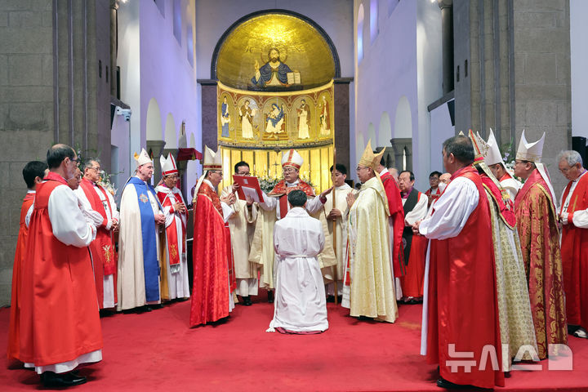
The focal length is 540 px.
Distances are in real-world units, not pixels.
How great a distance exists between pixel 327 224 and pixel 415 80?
18.6 ft

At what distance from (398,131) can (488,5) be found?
19.4 ft

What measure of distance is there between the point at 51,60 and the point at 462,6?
5.80 meters

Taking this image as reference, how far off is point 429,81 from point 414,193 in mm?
4906

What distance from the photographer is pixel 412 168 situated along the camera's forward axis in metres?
12.2

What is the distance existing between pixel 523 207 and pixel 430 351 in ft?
5.71

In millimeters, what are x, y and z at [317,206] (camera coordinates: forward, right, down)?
(6527, 284, 124)

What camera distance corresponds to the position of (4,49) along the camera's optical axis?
6.76m

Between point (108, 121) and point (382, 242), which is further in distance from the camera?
point (108, 121)

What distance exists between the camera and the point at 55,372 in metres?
3.66

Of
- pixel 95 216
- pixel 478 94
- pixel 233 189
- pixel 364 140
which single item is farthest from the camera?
pixel 364 140

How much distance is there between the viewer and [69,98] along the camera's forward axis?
6918 millimetres

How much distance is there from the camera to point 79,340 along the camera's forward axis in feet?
12.1

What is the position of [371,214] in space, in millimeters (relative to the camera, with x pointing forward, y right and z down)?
(5680, 828, 195)

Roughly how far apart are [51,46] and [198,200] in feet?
10.1

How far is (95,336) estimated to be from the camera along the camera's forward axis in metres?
3.76

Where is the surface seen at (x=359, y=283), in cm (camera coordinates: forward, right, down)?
(557, 68, 91)

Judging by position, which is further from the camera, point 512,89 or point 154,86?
point 154,86

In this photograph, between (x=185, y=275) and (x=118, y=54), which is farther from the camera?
(x=118, y=54)

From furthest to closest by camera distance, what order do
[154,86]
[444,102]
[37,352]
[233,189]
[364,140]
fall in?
1. [364,140]
2. [154,86]
3. [444,102]
4. [233,189]
5. [37,352]

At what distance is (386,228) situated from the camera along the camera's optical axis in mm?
5719

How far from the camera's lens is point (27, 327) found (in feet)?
12.0

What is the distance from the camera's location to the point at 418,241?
6.80 metres
